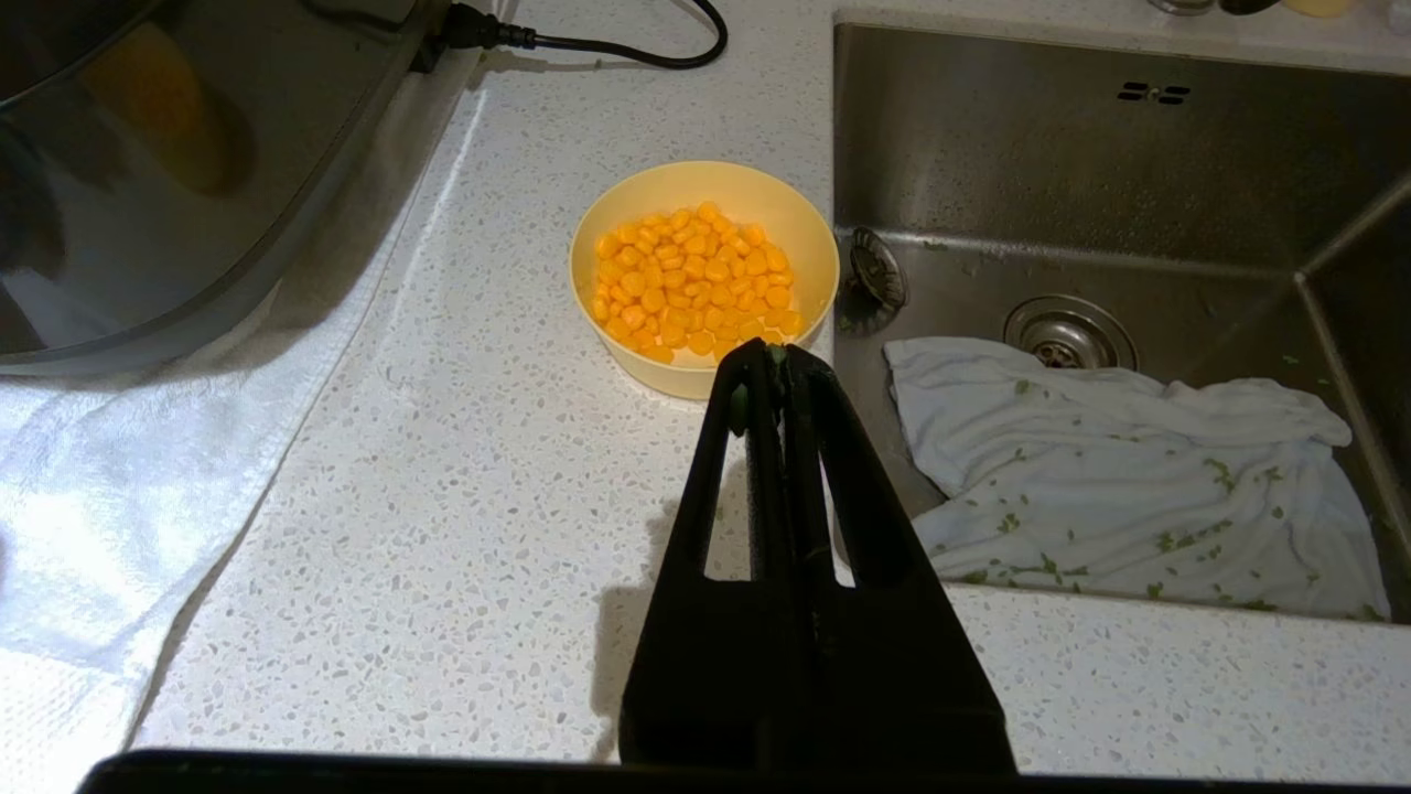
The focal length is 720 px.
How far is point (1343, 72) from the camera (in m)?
0.504
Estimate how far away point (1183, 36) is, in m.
0.492
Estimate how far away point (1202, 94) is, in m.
0.521
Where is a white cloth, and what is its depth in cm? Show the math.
Location: (1133, 486)
Opposite edges: (912, 454), (1357, 497)
Size in pixels = √((1357 - 912)² + (497 - 454)²) = 447 px
True size ≈ 36.1 cm
Distance = focal length · true size / size in pixels = 720 · 36.1 / 447 = 58.1 cm
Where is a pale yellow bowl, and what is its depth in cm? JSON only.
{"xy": [674, 185], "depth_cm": 33.4}
